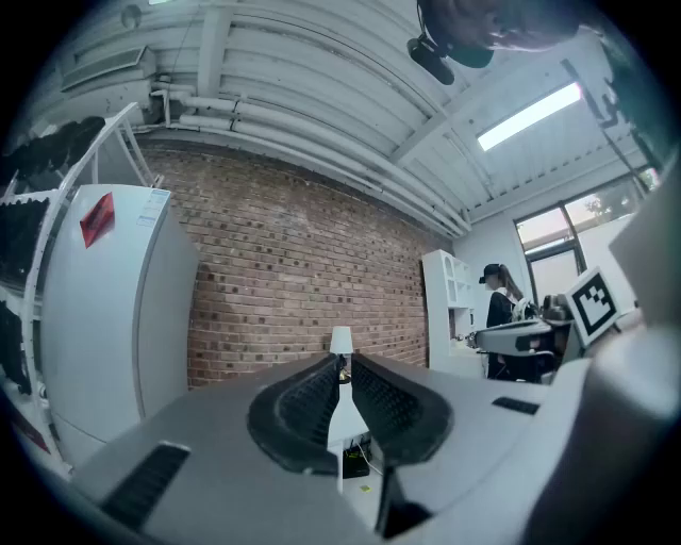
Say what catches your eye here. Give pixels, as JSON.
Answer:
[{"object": "window", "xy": [557, 232]}]

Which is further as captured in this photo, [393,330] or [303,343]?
[393,330]

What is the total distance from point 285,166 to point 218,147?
648mm

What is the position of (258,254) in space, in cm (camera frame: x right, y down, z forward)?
(-56.8, -12.9, 101.1)

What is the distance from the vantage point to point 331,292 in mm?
1220

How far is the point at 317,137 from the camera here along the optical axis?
118.7 cm

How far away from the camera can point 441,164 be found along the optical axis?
1592 millimetres

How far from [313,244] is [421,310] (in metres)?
1.40

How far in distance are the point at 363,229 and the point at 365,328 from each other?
928mm

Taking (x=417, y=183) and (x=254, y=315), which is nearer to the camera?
(x=254, y=315)

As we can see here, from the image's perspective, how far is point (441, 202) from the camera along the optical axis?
5.722 feet

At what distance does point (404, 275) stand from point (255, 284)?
1445 mm

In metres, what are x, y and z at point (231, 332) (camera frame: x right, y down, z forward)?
(-0.666, 0.354, 0.826)

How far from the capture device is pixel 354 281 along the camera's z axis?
4.418ft

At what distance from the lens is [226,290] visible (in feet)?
2.84

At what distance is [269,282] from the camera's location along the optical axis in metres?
1.01

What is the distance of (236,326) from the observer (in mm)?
851

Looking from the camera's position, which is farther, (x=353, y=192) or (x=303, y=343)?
(x=353, y=192)
